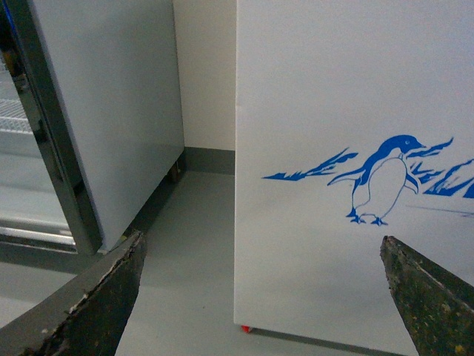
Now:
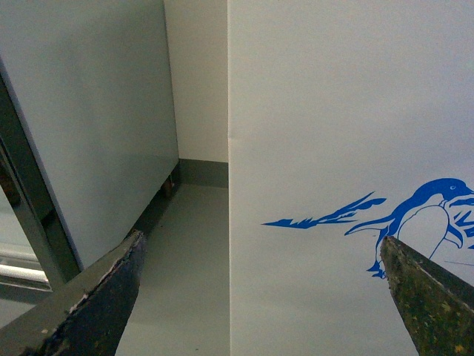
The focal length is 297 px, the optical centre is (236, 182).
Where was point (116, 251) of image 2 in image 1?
on the gripper
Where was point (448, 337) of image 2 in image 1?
on the gripper
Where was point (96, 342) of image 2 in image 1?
on the gripper
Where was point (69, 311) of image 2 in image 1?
on the gripper
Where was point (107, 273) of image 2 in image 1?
on the gripper
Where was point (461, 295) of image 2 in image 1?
on the gripper
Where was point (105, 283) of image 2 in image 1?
on the gripper
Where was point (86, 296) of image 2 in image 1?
on the gripper
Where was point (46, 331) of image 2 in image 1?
on the gripper
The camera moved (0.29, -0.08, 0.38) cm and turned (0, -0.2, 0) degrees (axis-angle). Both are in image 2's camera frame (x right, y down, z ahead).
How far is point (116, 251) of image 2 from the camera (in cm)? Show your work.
Match in image 1: it moves with the camera, so can't triangulate
Depth by eye ≈ 8.5 cm
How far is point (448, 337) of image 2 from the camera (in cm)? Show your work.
Match in image 1: it moves with the camera, so can't triangulate
Depth by eye ≈ 7.3 cm
